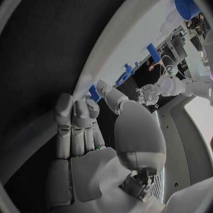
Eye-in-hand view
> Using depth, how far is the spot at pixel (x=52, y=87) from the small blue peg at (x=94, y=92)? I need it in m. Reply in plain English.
The direct distance between the spot at pixel (x=52, y=87) and the small blue peg at (x=94, y=92) works out to 0.073 meters.
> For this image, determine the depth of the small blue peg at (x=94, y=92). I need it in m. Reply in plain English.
The distance between the lens and the small blue peg at (x=94, y=92) is 0.125 meters.
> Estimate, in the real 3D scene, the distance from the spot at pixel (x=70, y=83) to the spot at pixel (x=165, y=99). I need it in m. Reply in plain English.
Straight-line distance, the spot at pixel (x=70, y=83) to the spot at pixel (x=165, y=99): 4.006 meters.
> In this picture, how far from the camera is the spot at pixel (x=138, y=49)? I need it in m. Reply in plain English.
The distance from the camera to the spot at pixel (x=138, y=49) is 0.097 meters.
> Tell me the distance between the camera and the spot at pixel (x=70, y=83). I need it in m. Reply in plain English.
Seen from the camera, the spot at pixel (x=70, y=83) lies at a depth of 0.084 meters.
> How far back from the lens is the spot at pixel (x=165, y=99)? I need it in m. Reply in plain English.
The depth of the spot at pixel (x=165, y=99) is 2.747 meters.
